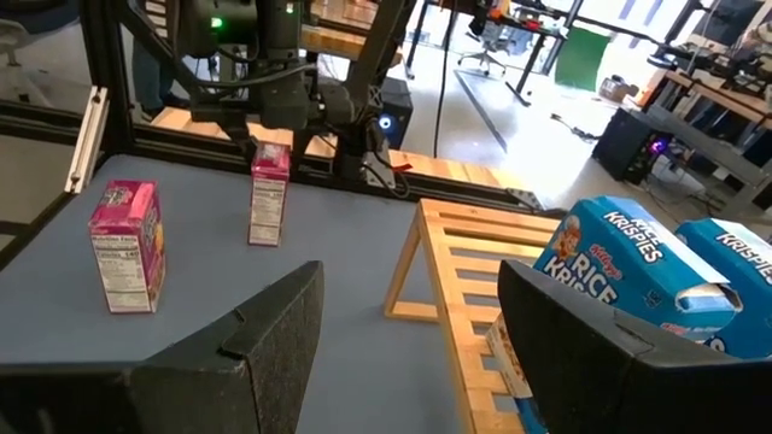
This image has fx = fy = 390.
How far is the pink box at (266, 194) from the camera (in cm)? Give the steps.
Physical size: about 13.4 cm
Opposite edges: (261, 245), (273, 143)
Size in pixels = sqrt((273 - 261)^2 + (245 - 143)^2) = 103 px
Distance from the camera = focal length * physical size / size in pixels = 390 * 13.4 / 103 = 50.7 cm
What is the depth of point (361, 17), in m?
1.727
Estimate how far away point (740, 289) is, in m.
0.188
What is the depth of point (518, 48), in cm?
417.4
